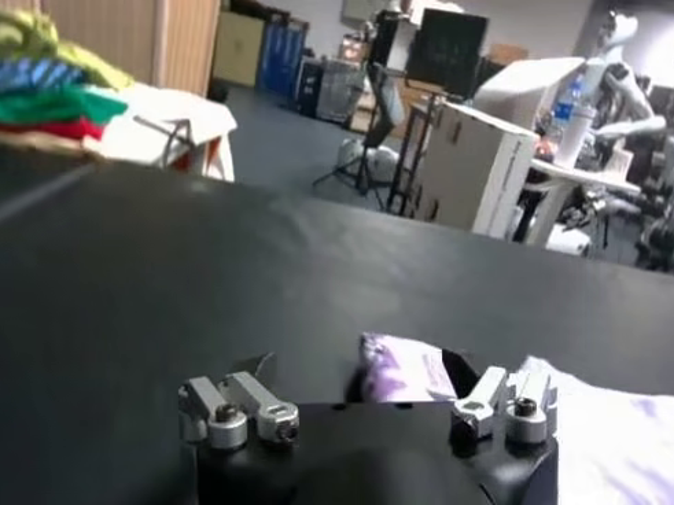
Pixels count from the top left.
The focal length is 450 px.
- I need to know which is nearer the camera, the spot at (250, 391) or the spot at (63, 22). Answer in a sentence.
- Of the spot at (250, 391) and the spot at (63, 22), the camera is closer to the spot at (250, 391).
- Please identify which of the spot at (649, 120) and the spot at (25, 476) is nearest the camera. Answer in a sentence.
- In the comparison between the spot at (649, 120) and the spot at (25, 476), the closer to the camera is the spot at (25, 476).
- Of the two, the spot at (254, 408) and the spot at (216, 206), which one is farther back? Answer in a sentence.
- From the camera's viewpoint, the farther of the spot at (254, 408) and the spot at (216, 206) is the spot at (216, 206).
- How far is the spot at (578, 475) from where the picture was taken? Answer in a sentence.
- In camera coordinates, the spot at (578, 475) has a depth of 8.6 inches.
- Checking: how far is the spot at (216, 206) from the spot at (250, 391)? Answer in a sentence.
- Between the spot at (216, 206) and the spot at (250, 391), the distance is 14.1 inches.
